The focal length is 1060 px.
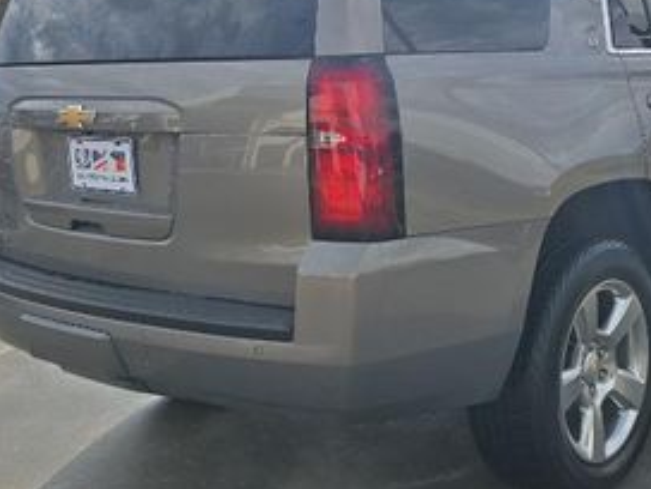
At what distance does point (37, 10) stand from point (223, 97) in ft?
3.47

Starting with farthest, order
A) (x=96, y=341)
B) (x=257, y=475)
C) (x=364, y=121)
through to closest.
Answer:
1. (x=257, y=475)
2. (x=96, y=341)
3. (x=364, y=121)

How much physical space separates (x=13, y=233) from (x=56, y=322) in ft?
1.63

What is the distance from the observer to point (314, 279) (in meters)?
2.60

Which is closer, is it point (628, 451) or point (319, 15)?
point (319, 15)

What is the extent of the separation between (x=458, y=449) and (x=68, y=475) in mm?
1384

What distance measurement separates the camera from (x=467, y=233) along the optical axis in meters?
2.78

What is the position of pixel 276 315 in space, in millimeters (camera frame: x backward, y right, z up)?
(-2757, -125, -182)

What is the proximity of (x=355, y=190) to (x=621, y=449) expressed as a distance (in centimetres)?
143

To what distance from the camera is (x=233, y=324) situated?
2787 millimetres

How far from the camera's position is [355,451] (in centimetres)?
385

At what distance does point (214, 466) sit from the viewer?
379 cm

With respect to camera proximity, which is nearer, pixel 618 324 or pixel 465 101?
pixel 465 101

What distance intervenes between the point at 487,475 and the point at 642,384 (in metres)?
0.60

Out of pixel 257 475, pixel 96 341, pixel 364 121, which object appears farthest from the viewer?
pixel 257 475

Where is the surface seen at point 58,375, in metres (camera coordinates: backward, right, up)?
(-4.96, -1.22, -0.60)

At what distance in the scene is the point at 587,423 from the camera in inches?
130

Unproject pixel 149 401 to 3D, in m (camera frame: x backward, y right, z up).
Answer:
(-4.51, -0.73, -0.66)

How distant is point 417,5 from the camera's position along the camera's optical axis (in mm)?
2809

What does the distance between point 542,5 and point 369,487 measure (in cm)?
166

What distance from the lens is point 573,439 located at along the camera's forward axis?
10.7 ft

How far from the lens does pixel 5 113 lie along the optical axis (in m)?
3.47
